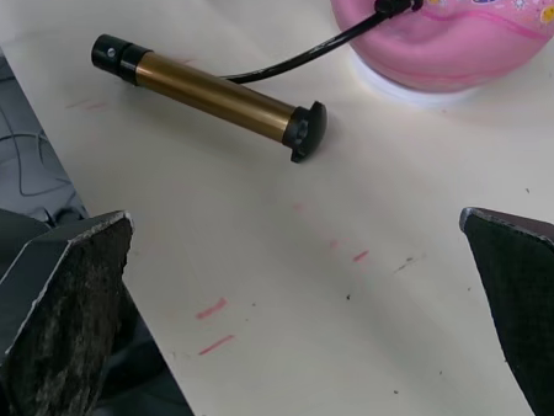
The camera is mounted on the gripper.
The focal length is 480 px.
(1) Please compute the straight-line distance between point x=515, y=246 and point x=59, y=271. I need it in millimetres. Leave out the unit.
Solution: 76
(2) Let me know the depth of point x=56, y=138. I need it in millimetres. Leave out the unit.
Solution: 345
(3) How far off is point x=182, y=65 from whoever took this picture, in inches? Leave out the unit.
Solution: 13.8
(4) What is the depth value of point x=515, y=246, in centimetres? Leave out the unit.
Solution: 8.7
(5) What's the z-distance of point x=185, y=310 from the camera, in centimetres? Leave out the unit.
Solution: 28.2
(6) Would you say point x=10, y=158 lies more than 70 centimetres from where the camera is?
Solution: Yes.
